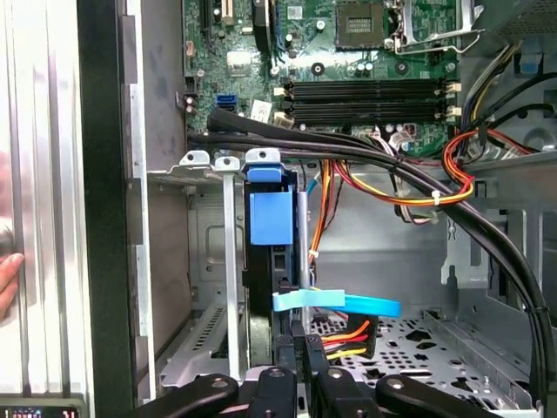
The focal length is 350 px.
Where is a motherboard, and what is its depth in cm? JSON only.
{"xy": [292, 64], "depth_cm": 30.7}
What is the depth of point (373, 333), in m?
0.18
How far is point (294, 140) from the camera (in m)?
0.24
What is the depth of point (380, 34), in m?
0.30
